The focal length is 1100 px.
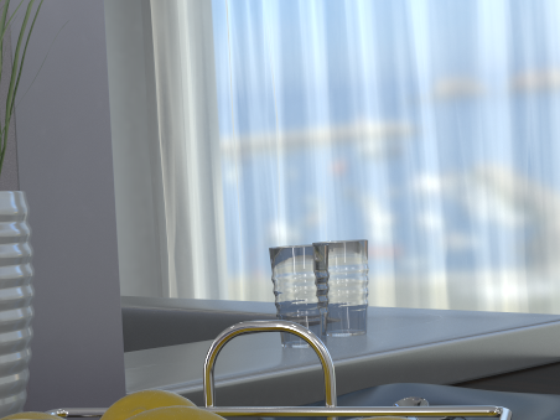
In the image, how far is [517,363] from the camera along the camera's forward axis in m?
1.40

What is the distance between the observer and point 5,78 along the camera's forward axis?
970 mm

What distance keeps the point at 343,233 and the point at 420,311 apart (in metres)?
3.22

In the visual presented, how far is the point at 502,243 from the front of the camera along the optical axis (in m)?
4.26

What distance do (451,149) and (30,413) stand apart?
13.4ft

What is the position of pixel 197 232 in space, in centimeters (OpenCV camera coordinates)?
(-43, 12, 576)

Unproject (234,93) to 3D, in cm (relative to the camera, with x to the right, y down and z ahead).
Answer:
(-22, -57, 537)

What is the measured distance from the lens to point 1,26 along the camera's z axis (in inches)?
33.9

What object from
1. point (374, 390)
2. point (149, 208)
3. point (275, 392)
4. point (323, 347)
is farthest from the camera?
point (149, 208)

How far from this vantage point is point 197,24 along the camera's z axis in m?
5.61

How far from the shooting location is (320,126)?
500 cm

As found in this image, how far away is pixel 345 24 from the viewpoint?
4864 millimetres

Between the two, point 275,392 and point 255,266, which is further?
point 255,266

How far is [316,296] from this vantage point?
1.29 metres

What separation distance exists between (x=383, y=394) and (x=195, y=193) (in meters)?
4.79

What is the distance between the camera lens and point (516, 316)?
1.51 meters

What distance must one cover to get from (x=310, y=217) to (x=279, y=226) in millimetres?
217

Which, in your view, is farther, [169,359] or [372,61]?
[372,61]

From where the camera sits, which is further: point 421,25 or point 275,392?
point 421,25

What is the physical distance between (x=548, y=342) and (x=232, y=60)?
4.08 m

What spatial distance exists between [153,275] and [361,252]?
4842 mm

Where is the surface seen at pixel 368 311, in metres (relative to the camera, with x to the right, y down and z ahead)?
(0.14, 0.16, 1.70)

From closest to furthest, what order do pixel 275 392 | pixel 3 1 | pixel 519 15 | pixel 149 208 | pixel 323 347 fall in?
pixel 323 347, pixel 3 1, pixel 275 392, pixel 519 15, pixel 149 208
